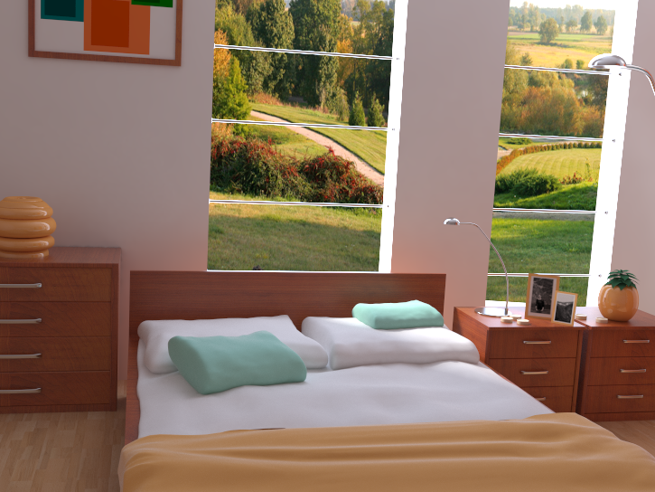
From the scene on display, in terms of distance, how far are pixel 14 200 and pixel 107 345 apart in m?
0.69

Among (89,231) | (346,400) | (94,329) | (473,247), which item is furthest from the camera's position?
(473,247)

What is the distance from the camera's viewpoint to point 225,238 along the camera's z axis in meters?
5.81

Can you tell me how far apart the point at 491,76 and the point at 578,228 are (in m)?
2.46

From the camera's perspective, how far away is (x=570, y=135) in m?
5.91

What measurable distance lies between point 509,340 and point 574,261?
2911 mm

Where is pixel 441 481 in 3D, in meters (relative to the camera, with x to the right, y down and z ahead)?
(0.29, 0.60, 2.04)

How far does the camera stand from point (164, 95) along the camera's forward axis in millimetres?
3549

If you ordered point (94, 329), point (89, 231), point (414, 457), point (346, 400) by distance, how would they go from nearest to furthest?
point (414, 457) < point (346, 400) < point (94, 329) < point (89, 231)

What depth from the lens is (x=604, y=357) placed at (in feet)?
11.4

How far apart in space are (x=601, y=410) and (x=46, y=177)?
8.59 ft

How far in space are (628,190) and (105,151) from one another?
2609 millimetres

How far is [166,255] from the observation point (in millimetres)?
3658

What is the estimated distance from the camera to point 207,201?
3.66m

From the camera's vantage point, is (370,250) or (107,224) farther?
(370,250)

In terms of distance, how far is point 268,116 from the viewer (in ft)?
18.9

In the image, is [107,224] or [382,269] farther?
[382,269]

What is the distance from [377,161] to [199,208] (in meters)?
2.52

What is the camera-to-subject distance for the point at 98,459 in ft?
9.26

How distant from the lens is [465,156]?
3919mm

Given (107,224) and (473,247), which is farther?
(473,247)

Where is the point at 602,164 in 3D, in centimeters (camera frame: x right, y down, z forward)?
(146, -43, 429)

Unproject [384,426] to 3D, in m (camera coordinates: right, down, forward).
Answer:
(0.17, 0.53, 2.36)
